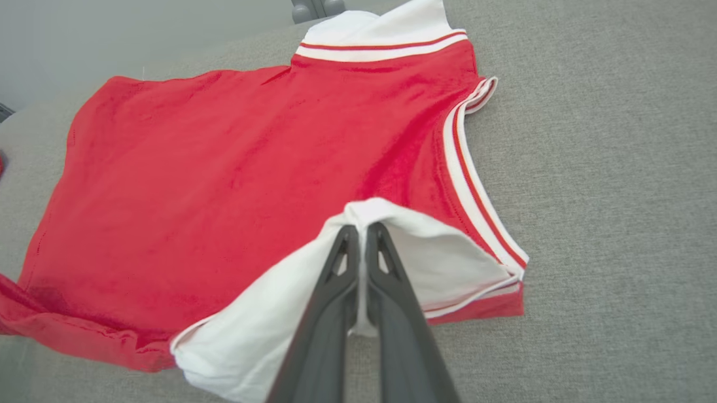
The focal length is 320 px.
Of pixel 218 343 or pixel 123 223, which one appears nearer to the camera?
pixel 218 343

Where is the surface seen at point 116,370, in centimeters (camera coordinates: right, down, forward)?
(-17.5, 12.3, 22.2)

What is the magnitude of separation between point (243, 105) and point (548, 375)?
0.313 metres

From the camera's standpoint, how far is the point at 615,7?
280mm

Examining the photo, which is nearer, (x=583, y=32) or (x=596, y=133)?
(x=596, y=133)

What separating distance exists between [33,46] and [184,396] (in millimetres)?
982

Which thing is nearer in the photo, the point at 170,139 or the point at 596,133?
the point at 596,133

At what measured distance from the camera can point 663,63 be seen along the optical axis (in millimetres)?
242

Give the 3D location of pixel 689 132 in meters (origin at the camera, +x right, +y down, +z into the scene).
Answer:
(0.222, -0.046, 0.213)

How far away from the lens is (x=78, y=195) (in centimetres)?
30.3

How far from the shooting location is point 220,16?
65.9 cm

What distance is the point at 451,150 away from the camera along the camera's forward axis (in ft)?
0.719

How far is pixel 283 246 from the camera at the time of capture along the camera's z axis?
228mm

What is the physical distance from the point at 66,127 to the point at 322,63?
336 millimetres

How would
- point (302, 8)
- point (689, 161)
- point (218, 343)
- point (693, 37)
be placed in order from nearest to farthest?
1. point (218, 343)
2. point (689, 161)
3. point (693, 37)
4. point (302, 8)

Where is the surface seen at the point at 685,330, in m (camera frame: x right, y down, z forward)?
(0.174, 0.069, 0.167)

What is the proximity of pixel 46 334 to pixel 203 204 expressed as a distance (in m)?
0.151

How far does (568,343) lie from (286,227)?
187 mm

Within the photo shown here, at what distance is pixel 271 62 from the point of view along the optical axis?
1.102 ft

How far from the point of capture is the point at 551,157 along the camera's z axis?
0.221 meters

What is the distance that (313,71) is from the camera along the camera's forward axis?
0.987 feet

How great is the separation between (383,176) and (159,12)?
70.9 centimetres

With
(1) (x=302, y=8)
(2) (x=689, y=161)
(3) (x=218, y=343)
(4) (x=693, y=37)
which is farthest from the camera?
(1) (x=302, y=8)
